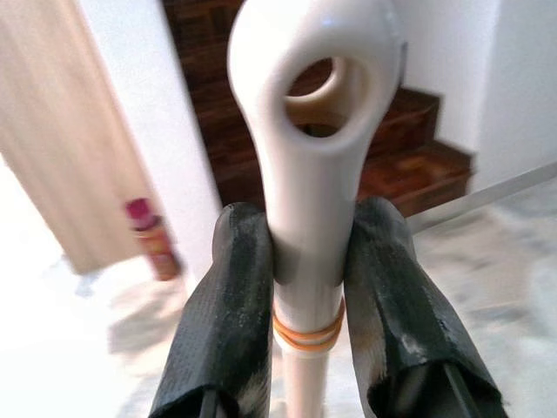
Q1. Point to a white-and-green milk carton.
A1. There isn't a white-and-green milk carton in this view.

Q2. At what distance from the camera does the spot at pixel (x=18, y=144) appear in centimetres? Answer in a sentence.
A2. In this image, the depth of the spot at pixel (x=18, y=144) is roughly 100.8 cm.

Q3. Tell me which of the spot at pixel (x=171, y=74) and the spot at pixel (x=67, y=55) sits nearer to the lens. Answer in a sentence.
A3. When the spot at pixel (x=171, y=74) and the spot at pixel (x=67, y=55) are compared by distance to the camera, the closer is the spot at pixel (x=171, y=74).

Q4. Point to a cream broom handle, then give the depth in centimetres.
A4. (x=308, y=199), 7.2 cm

